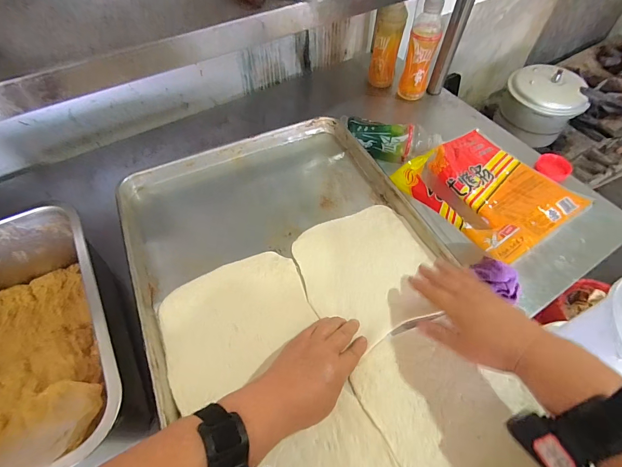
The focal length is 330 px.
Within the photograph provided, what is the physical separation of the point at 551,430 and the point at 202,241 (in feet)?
1.551

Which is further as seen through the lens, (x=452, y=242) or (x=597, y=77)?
(x=597, y=77)

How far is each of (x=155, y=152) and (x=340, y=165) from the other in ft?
1.450

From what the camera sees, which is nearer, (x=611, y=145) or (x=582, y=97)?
(x=582, y=97)

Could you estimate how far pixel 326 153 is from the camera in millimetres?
619

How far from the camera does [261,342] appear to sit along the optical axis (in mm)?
417

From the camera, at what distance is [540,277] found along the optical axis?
1.934 feet

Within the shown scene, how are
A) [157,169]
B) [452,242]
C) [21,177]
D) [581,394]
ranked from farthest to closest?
[21,177], [452,242], [157,169], [581,394]

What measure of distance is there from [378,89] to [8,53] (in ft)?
2.502

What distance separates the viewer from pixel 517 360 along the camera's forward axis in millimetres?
311

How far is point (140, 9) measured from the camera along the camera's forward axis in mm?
506

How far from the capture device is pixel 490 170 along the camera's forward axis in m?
0.678

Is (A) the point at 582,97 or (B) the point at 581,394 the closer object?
(B) the point at 581,394

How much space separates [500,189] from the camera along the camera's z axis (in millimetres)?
650

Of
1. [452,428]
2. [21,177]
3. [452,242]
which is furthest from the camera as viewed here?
[21,177]

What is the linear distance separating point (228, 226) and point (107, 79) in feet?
0.840

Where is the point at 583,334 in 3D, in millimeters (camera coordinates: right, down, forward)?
(632, 234, 774)

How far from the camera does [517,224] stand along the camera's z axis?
23.13 inches

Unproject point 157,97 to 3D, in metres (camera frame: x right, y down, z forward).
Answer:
(-0.365, -0.323, 0.792)

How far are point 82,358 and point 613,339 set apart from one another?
0.924 m

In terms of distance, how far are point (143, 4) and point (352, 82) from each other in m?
0.599

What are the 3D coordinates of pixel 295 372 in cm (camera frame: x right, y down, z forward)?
(-1.6, 13.9, 33.5)

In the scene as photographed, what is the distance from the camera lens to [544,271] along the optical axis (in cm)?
59.6
